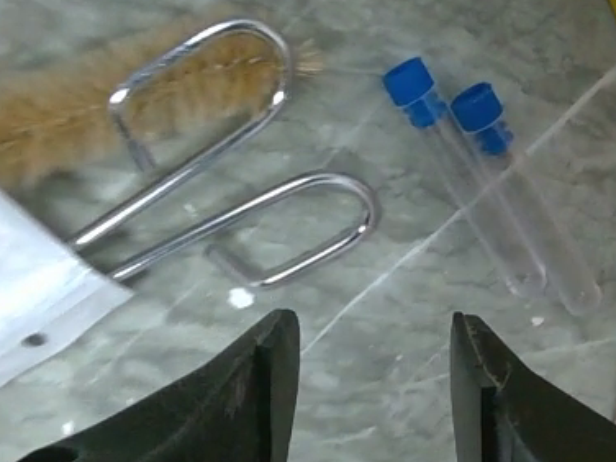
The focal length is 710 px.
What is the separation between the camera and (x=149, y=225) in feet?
0.691

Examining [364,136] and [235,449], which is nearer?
[235,449]

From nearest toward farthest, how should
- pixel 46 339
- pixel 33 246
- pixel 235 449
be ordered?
1. pixel 235 449
2. pixel 33 246
3. pixel 46 339

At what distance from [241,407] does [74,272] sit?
10.6 centimetres

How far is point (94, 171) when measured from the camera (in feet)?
0.668

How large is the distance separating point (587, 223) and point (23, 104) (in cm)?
16.7

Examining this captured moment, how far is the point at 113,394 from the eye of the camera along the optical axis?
0.228 m

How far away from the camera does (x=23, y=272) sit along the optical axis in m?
0.193

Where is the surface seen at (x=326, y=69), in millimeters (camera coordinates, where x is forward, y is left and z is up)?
(200, -6, 45)

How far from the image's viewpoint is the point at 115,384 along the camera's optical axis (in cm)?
22.7

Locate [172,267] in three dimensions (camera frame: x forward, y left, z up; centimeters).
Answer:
(21.6, 3.9, -1.1)

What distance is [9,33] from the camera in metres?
0.192

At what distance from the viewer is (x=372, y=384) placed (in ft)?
0.769

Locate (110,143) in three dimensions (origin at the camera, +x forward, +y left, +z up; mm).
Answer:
(199, 52, 23)

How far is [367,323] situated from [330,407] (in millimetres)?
32

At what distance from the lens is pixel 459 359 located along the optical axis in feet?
0.389

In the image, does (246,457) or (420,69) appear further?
(420,69)

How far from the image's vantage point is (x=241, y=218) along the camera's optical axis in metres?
0.211

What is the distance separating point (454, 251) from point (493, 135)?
0.039 m

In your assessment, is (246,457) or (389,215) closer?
(246,457)

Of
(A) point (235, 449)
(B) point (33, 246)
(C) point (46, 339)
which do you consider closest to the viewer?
(A) point (235, 449)

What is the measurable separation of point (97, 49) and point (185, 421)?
0.131 metres

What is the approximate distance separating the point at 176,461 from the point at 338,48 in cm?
14.4
